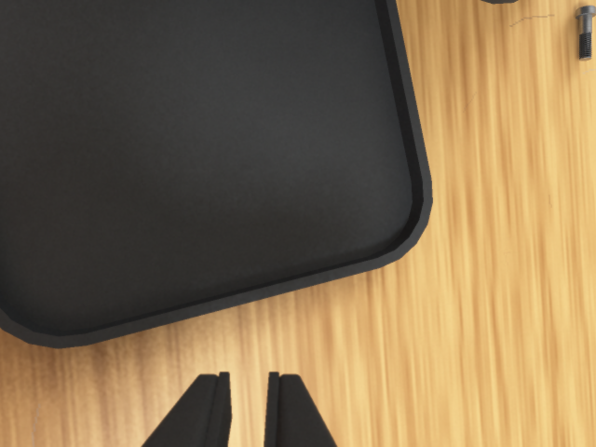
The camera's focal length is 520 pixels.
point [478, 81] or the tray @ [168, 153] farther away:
point [478, 81]
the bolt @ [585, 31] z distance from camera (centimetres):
22.2
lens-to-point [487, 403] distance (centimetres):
21.8
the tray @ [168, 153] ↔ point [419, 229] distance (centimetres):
9.6
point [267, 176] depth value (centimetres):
19.1
